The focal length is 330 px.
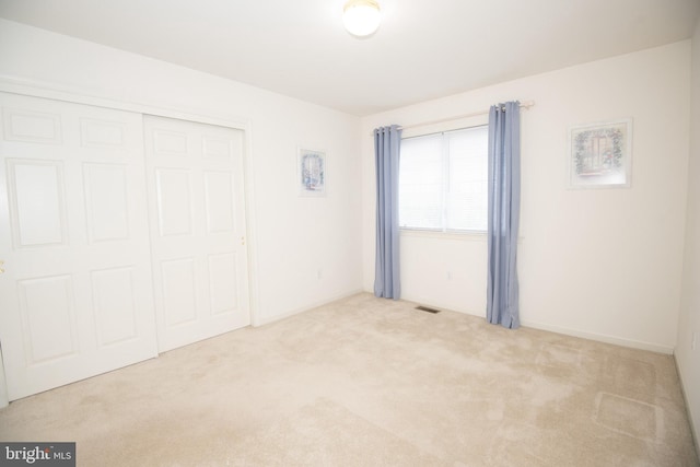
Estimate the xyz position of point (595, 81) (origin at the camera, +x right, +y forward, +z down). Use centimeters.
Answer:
(225, 298, -139)

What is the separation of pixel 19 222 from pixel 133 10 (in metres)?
1.66

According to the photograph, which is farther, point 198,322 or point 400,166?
point 400,166

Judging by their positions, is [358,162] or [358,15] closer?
[358,15]

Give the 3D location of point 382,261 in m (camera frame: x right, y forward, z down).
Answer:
(0.45, 4.58, 0.40)

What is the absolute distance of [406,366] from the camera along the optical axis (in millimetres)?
2684

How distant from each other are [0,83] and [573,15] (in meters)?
3.89

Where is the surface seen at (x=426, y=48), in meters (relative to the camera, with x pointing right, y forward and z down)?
(0.63, 2.70, -1.53)

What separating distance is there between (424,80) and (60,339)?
3.93m

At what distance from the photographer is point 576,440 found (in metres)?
1.82

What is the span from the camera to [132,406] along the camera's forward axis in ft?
7.27

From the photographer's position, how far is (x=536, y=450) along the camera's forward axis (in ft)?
5.76

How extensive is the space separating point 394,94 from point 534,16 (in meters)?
1.74

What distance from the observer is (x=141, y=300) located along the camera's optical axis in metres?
2.83

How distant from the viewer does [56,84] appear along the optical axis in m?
2.35

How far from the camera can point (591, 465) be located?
64.8 inches

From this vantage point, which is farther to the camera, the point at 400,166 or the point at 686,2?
the point at 400,166

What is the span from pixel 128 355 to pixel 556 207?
419 cm

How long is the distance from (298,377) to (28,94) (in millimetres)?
2785

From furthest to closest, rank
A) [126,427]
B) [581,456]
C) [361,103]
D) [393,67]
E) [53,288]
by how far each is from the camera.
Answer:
[361,103] → [393,67] → [53,288] → [126,427] → [581,456]

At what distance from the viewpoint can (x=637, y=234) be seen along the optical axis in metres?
2.86

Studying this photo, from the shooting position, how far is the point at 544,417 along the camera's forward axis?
6.62 ft

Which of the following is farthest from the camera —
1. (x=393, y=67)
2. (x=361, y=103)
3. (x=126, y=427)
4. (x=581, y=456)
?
(x=361, y=103)
